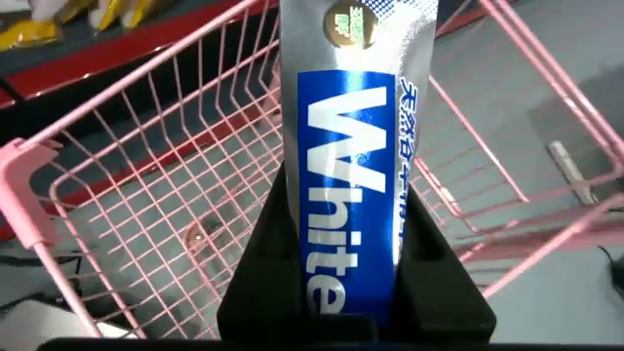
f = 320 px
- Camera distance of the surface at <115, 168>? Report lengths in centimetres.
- 85.8 centimetres
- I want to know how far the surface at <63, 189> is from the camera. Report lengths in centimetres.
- 83.3 centimetres
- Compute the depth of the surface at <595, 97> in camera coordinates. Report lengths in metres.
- 1.326 metres
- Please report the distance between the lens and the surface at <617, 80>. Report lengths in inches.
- 54.1 inches
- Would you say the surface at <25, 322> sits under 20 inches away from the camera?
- no
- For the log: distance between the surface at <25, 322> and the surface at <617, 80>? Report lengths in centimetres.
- 216.4 centimetres
